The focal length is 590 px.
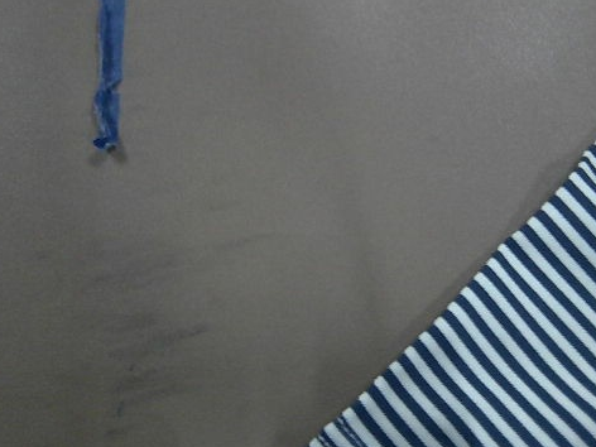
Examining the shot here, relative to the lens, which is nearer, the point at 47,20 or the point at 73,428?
the point at 73,428

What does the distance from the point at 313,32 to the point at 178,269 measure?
0.09 meters

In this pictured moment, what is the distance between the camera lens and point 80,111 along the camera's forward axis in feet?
0.63

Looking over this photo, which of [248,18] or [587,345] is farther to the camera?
[248,18]

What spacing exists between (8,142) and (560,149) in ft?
0.58

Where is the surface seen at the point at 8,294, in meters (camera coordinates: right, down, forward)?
(-0.087, 0.021, 0.181)

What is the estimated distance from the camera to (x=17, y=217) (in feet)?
0.61

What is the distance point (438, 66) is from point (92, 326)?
0.14 meters

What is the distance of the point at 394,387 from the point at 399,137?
0.08m

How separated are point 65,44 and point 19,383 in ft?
0.35

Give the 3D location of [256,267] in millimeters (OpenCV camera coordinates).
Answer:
(-13, 13, 182)

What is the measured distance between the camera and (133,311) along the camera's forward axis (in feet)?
0.59

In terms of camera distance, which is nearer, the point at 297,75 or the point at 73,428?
the point at 73,428

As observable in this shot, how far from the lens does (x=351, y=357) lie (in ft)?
0.58

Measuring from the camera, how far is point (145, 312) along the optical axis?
0.18 meters

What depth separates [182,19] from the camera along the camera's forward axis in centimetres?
19.9

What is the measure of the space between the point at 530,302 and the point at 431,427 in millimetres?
48

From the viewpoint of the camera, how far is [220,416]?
17.3cm

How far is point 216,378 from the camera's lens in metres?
0.17

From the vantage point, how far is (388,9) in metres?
0.20

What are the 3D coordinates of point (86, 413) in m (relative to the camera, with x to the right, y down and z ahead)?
(-0.061, 0.055, 0.174)
